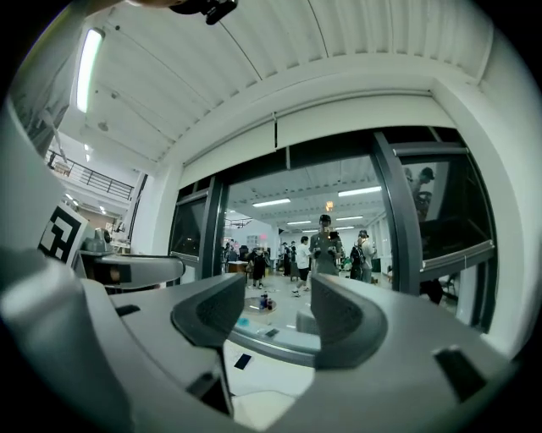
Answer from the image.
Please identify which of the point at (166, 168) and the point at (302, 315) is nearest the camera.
point at (302, 315)
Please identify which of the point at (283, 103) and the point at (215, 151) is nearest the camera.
point at (283, 103)
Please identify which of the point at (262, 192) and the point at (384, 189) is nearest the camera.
point at (384, 189)
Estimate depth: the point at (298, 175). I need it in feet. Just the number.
9.2
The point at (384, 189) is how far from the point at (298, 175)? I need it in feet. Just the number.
7.2
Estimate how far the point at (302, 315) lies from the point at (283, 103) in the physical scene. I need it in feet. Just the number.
7.2
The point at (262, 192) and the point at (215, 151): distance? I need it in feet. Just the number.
7.5
